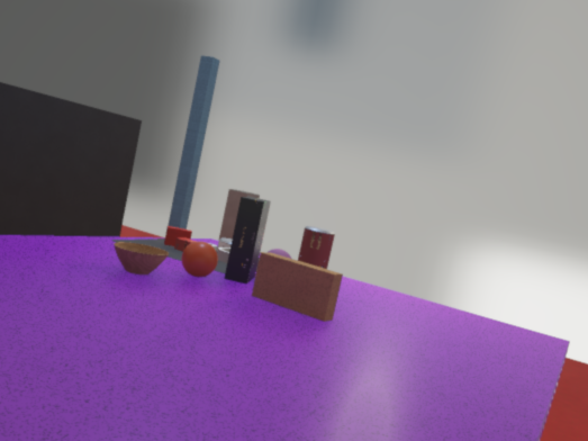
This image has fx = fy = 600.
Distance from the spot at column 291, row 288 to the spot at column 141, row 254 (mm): 256
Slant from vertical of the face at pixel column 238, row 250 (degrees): 0
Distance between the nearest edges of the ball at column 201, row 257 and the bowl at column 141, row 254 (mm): 38
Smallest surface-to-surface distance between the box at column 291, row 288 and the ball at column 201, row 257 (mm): 94
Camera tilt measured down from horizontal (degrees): 4
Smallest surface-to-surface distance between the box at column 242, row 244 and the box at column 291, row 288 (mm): 77
